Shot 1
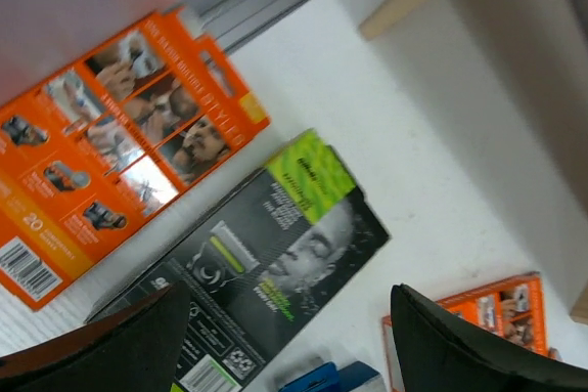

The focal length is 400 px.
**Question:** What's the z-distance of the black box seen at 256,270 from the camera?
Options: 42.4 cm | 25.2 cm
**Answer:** 25.2 cm

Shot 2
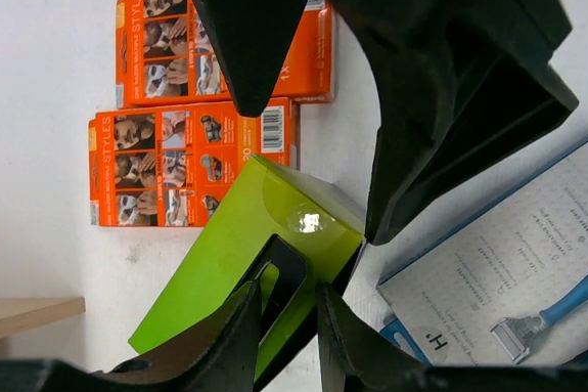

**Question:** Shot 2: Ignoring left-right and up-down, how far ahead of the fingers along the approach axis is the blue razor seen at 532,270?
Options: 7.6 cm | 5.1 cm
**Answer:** 7.6 cm

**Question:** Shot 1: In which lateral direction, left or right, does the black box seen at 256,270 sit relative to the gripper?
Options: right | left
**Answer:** left

